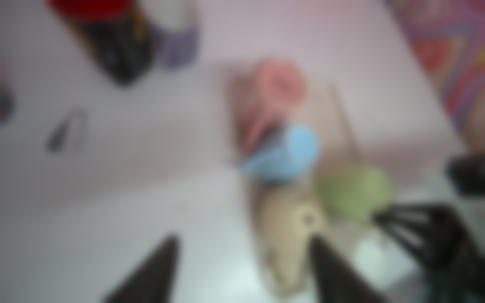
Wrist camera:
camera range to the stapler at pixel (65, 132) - 25cm.
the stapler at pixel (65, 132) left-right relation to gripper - Left.
